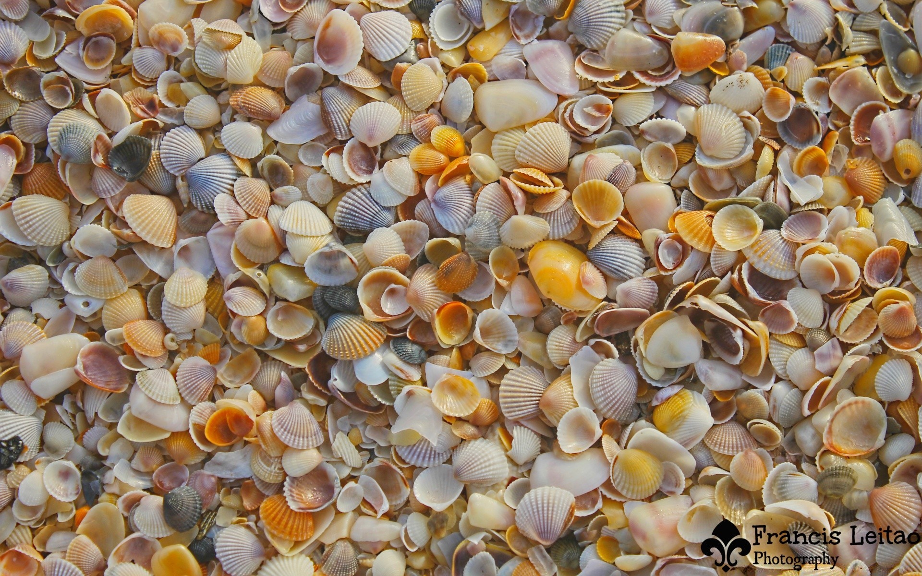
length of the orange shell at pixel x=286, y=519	22mm
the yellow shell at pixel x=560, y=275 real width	21mm
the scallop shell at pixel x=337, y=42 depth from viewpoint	332mm
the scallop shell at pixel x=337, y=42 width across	18mm
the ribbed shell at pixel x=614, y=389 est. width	16mm
